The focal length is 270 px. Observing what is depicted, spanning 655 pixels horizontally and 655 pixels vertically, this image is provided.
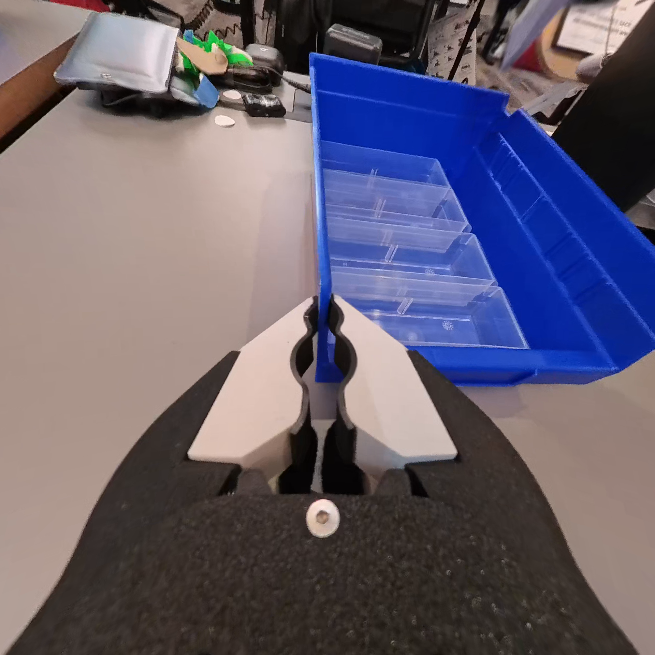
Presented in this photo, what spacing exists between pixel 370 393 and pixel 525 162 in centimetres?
30.5

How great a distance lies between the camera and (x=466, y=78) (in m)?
1.827

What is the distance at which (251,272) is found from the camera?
24.2 cm

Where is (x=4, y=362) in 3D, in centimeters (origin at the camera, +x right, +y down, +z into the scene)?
(-20.2, 2.2, 17.2)

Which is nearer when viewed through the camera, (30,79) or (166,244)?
(166,244)

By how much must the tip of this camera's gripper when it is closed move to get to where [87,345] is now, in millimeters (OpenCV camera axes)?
(-162, 27, 33)

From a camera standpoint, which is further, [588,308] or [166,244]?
[166,244]

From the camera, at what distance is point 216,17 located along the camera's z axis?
2.261 m

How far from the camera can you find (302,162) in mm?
345

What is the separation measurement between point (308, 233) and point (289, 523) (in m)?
0.265

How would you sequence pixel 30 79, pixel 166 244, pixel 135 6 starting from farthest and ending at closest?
pixel 135 6
pixel 30 79
pixel 166 244

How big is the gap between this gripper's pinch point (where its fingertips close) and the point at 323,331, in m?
0.019

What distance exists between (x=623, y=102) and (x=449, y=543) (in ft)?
1.362

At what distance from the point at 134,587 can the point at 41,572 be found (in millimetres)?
155

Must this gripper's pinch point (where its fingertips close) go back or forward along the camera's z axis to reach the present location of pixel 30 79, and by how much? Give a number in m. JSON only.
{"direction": "forward", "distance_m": 0.166}

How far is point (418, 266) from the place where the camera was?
0.896 ft

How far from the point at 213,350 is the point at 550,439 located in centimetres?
25.8

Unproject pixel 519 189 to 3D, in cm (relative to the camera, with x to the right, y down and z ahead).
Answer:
(18.3, -13.2, 26.3)

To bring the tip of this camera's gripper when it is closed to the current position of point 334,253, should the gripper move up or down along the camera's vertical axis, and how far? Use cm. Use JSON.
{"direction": "up", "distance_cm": 5.6}

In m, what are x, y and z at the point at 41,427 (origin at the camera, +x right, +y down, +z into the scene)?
(-0.164, 0.058, 0.158)

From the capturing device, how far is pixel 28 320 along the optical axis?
0.188 m

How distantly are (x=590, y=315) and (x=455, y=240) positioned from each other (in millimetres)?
123

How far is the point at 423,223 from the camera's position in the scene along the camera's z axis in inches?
11.66

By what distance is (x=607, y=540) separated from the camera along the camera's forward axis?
175 millimetres

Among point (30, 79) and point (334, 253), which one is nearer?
point (334, 253)

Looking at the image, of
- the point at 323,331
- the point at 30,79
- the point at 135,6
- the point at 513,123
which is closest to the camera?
the point at 323,331

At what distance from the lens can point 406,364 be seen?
91 mm
